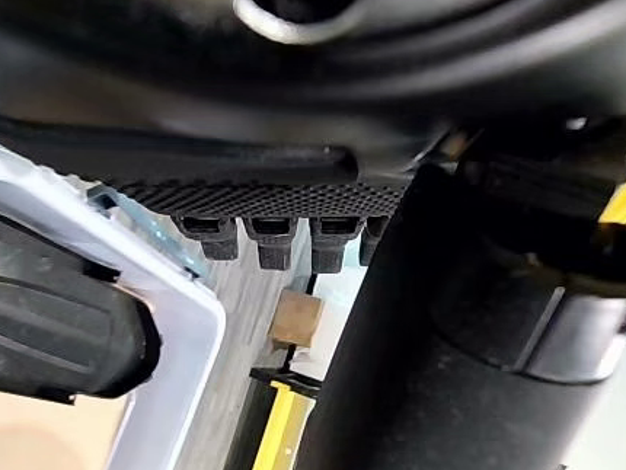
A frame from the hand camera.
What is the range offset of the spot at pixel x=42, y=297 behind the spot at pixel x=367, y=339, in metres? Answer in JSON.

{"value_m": 0.329}

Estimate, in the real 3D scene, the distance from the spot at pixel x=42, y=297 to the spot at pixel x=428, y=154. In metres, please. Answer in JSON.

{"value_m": 0.437}

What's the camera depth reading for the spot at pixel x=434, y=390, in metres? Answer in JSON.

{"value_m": 0.066}

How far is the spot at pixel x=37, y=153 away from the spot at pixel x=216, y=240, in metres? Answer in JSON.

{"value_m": 0.080}

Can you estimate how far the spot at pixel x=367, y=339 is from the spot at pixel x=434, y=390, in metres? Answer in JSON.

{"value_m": 0.014}

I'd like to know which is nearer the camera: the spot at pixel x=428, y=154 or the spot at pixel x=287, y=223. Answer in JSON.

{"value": "spot at pixel x=428, y=154"}

